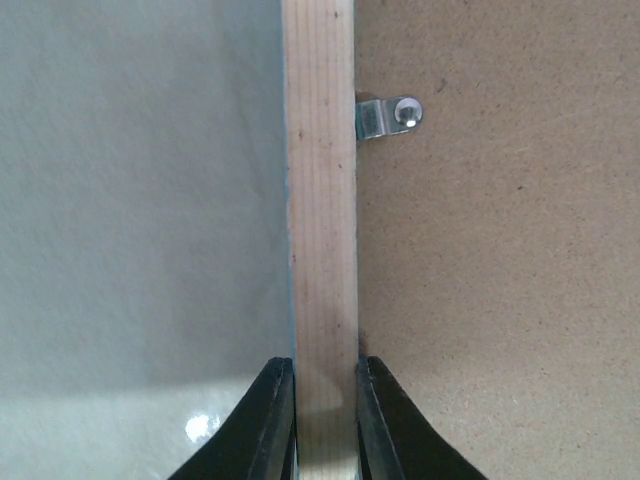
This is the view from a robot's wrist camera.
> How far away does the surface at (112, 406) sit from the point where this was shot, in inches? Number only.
4
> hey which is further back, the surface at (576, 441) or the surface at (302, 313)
surface at (576, 441)
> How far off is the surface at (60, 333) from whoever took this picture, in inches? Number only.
4
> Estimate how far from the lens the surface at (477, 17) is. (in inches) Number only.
3
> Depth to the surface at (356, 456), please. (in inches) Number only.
3
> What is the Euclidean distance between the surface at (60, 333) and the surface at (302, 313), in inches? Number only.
3
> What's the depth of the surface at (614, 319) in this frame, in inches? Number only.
4
